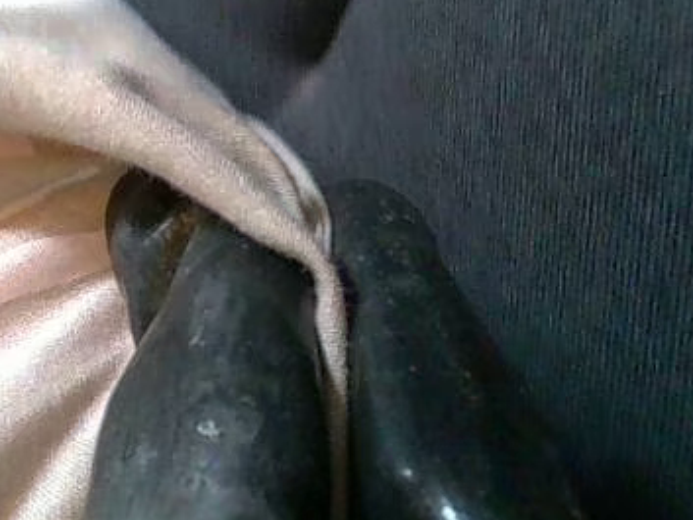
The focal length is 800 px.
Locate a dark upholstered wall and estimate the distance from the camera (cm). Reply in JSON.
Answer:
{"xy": [605, 0], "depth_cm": 14.6}

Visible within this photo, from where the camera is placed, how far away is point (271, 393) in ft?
0.19

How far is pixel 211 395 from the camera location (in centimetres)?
5.7

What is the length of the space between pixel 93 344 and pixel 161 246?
0.090 feet

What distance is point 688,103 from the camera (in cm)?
13.6

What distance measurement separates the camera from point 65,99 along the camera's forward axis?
0.266ft

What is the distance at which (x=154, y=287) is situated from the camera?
7.9cm

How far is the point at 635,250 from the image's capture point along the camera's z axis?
147mm

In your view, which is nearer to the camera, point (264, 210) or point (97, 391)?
point (264, 210)

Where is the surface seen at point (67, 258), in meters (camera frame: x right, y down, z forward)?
(-0.039, 0.000, 0.106)

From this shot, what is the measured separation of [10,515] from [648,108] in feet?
0.39

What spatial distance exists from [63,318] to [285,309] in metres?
0.05

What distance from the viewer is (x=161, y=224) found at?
0.08m

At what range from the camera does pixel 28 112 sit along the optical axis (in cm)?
8.5

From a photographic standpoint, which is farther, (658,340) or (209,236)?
(658,340)

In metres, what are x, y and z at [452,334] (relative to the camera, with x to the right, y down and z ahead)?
(0.008, 0.006, 0.064)

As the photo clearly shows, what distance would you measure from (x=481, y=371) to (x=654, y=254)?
0.308 feet
